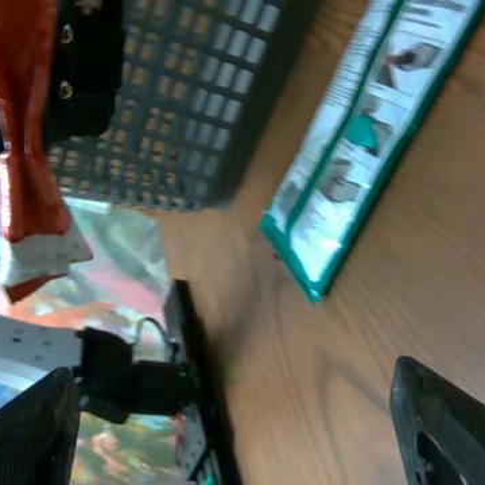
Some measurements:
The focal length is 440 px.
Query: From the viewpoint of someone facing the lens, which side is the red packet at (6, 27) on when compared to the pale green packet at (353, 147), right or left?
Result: right
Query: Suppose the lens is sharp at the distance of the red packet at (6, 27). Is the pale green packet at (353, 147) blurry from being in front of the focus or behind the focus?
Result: behind the focus
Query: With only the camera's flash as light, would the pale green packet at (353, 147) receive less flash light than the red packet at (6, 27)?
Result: yes
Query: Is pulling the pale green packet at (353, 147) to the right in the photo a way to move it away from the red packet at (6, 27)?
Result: yes
